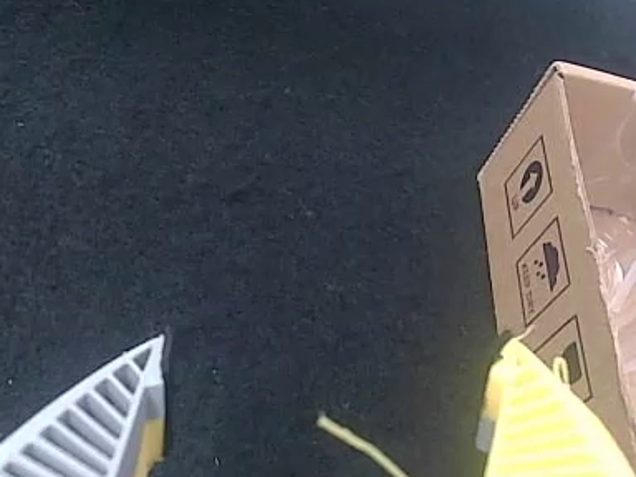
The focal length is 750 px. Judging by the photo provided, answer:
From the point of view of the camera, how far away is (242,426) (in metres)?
0.193

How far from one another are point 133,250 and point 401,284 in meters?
0.083

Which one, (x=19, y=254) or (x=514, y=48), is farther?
(x=514, y=48)

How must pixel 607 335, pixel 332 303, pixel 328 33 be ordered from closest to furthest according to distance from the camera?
pixel 607 335, pixel 332 303, pixel 328 33

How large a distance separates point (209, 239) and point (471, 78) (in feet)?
0.471

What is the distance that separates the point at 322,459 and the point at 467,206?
0.366 feet

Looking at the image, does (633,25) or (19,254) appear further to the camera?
(633,25)

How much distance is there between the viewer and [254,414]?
0.641 feet

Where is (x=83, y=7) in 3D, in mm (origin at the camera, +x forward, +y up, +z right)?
(276, 86, -87)

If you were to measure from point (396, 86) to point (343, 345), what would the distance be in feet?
0.403

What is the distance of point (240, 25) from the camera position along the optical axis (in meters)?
0.295

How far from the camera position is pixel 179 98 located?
260 millimetres

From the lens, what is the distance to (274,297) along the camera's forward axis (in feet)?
0.722

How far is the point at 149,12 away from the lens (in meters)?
0.285

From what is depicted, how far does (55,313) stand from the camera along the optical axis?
19.7 centimetres

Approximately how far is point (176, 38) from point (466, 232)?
127 millimetres

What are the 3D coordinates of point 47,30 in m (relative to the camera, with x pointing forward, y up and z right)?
(0.263, 0.074, -0.096)

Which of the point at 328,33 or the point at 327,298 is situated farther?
the point at 328,33

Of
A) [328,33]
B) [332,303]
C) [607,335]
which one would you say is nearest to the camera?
[607,335]

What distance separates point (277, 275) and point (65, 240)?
0.063 m

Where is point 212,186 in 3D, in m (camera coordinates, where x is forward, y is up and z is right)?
(0.240, 0.017, -0.034)

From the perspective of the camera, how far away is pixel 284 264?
8.99 inches

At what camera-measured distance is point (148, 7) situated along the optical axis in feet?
0.938
